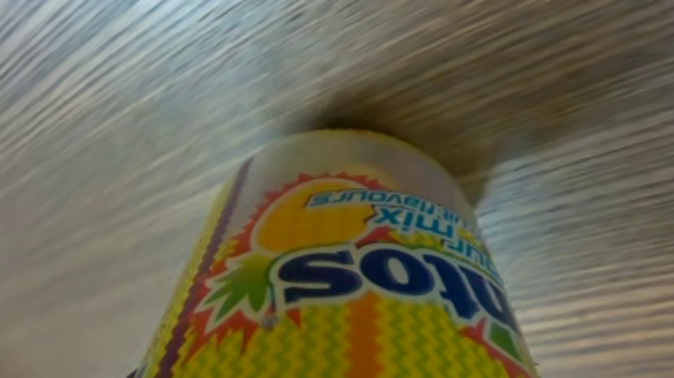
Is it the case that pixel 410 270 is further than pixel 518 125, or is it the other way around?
pixel 518 125

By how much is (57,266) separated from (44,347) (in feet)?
0.237

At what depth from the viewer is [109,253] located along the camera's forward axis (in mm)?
168

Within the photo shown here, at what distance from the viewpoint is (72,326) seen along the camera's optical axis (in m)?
0.210

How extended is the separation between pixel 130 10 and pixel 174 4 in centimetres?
1.1

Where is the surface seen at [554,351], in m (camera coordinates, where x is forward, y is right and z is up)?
(0.144, 0.059, -0.044)

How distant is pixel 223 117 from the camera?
0.120 meters

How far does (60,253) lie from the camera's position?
0.176m

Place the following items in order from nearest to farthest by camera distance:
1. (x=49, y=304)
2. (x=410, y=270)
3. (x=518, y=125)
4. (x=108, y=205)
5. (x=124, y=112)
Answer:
(x=410, y=270) < (x=518, y=125) < (x=124, y=112) < (x=108, y=205) < (x=49, y=304)

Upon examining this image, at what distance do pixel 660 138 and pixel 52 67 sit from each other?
0.131 m

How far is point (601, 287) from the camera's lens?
0.409ft

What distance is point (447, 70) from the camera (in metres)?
0.099

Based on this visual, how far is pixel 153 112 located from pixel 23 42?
0.033 m

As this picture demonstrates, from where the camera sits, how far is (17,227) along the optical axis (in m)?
0.173

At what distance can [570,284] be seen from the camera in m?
0.126

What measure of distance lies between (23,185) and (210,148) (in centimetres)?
7.0

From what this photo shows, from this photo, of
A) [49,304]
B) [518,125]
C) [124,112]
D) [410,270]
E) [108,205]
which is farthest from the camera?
[49,304]

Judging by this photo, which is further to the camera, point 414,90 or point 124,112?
point 124,112

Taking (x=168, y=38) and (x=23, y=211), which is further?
(x=23, y=211)

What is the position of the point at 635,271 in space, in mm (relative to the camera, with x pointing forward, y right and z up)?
(119, 68, -19)

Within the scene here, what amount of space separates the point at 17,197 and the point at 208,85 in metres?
0.088

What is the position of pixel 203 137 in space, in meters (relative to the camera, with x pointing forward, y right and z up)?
(0.125, -0.032, 0.012)

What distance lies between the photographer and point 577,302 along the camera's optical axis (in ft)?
0.424
